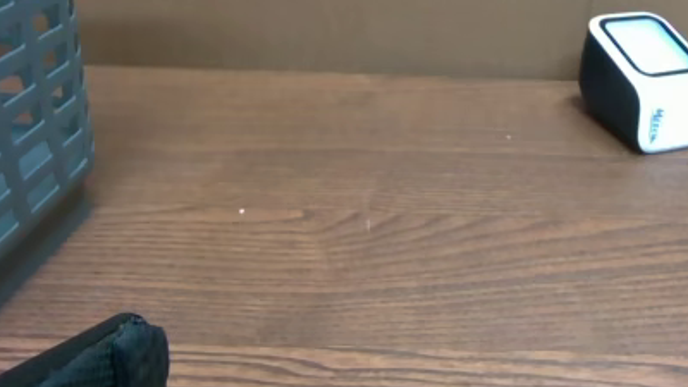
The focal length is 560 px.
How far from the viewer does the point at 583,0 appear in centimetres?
54.3

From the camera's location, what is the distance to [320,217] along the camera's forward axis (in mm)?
407

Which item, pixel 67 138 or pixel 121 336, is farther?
pixel 67 138

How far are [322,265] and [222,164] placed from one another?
0.15m

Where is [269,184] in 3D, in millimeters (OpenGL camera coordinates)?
(-56, 7, -444)

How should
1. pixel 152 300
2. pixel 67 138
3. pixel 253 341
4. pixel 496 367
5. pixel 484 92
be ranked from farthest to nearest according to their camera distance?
pixel 484 92
pixel 67 138
pixel 152 300
pixel 253 341
pixel 496 367

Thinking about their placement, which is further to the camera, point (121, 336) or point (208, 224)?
point (208, 224)

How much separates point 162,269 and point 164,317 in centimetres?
4.2

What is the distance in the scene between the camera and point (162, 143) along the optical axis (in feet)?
1.66

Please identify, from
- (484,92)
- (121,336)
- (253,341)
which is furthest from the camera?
(484,92)

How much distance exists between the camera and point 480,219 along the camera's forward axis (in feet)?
1.29

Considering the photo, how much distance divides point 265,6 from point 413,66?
0.575ft

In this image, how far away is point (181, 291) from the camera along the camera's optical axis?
355mm

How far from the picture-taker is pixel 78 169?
387mm

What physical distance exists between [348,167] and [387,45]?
0.708ft

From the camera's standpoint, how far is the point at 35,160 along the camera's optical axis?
353 mm

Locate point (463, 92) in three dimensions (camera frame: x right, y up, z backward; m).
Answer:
(0.126, 0.107, -0.573)

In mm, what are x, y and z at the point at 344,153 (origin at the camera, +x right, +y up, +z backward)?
(2, 34, -479)

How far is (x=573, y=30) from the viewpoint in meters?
0.56

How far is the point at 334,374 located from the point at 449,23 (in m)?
0.42

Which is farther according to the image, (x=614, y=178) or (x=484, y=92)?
(x=484, y=92)

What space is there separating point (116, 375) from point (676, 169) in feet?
1.52

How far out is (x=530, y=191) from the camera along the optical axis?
0.42 m
